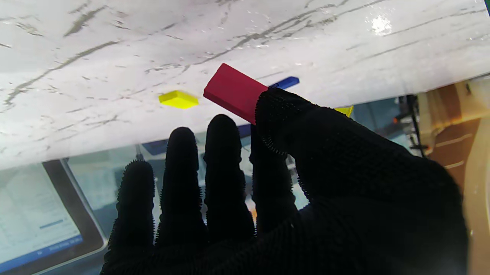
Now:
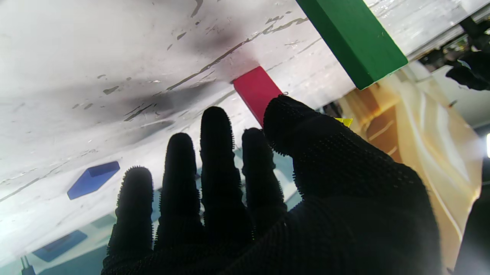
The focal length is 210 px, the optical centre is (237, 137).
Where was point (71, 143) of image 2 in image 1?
[329, 55]
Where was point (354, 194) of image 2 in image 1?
on the gripper
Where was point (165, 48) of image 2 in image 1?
[421, 17]
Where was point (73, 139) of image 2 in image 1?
[333, 53]
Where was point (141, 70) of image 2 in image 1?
[401, 26]
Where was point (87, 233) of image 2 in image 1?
hidden
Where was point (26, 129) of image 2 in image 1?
[343, 41]
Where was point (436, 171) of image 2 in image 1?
out of view
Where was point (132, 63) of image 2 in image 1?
[405, 22]
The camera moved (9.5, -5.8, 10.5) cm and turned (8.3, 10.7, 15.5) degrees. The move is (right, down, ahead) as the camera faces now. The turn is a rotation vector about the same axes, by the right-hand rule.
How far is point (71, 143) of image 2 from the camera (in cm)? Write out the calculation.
Match in image 1: (329, 55)
Lens distortion: small
Corrected for the turn = (329, 55) rotated by (-8.3, -10.7, -15.5) degrees = (264, 77)
Shift in x = 264 − 71 = 193 px
Pixels from centre = 264 − 237 = 27 px
Depth = (focal length × move right − pixels from centre × move ahead) ÷ shift = (210 × 9.5 − 27 × 10.5) ÷ 193 = (1995 − 283.5) ÷ 193 = 1711.5 ÷ 193 = 8.9 cm
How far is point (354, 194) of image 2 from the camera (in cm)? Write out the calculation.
Match in image 1: it moves with the camera, so can't triangulate
Depth ≈ 4.8 cm
